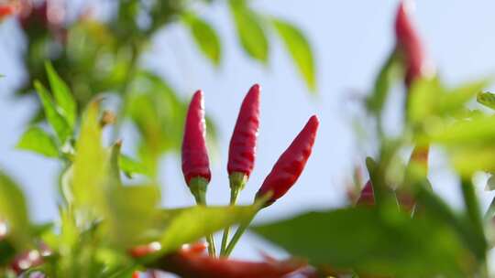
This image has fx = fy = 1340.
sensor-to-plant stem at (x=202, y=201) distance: 487 mm
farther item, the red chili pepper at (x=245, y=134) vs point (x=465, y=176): the red chili pepper at (x=245, y=134)
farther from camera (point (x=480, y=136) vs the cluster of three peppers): the cluster of three peppers
